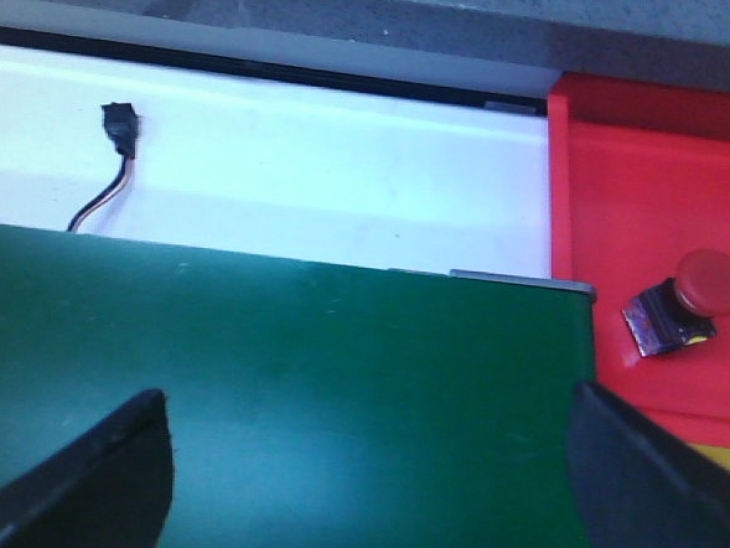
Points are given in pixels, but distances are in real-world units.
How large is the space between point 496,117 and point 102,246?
0.291m

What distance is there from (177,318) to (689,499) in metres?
0.266

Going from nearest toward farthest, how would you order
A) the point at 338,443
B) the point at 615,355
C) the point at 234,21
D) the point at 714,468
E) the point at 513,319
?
the point at 714,468
the point at 338,443
the point at 513,319
the point at 615,355
the point at 234,21

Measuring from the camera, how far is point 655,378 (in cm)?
37.5

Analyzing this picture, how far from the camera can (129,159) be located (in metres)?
0.423

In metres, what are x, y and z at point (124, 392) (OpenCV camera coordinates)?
(-0.113, 0.056, 0.291)

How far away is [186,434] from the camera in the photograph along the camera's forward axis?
285 millimetres

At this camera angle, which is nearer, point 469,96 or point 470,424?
point 470,424

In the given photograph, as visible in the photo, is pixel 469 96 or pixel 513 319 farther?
pixel 469 96

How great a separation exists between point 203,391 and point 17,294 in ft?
0.352

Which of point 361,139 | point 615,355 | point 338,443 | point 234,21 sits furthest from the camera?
point 361,139

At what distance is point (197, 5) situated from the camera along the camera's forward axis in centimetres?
39.4

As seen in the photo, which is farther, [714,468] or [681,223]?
[681,223]

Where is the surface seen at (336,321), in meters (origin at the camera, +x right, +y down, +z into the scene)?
(-0.014, 0.024, 0.310)

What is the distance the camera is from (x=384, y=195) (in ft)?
1.388

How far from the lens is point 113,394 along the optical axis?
11.42 inches

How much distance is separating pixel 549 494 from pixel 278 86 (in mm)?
335

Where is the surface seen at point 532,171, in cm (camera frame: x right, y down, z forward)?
(12.0, -7.3, 43.7)

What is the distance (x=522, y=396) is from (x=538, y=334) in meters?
0.034

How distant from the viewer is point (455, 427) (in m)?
0.292

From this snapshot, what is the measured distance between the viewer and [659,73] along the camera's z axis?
1.299ft

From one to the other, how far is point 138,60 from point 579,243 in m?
0.348

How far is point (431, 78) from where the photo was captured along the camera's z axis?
17.82 inches
